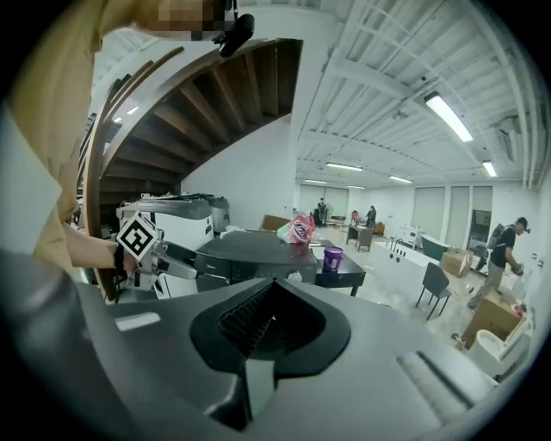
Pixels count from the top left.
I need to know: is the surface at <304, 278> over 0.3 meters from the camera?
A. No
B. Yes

B. Yes

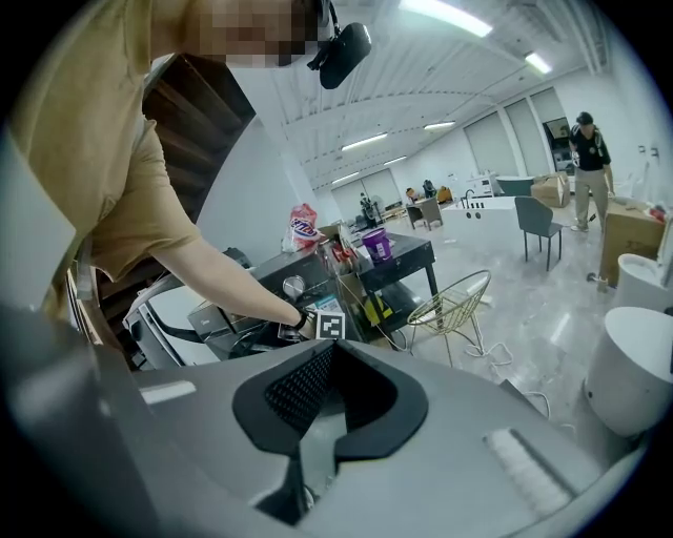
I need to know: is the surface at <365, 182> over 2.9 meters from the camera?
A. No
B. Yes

B. Yes

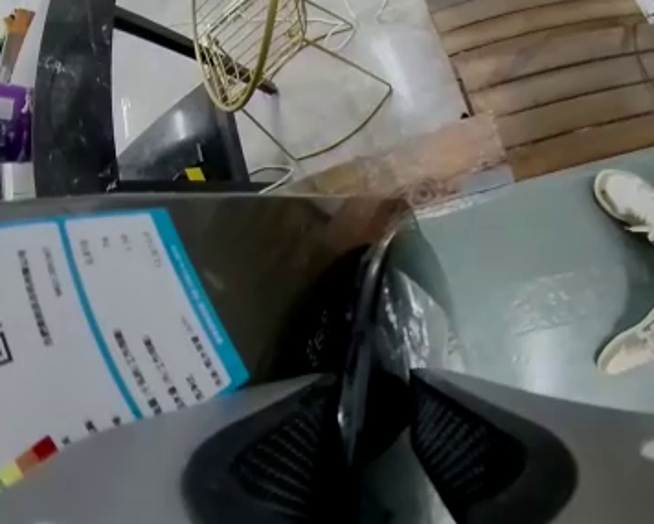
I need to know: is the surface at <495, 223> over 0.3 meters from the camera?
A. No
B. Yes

B. Yes

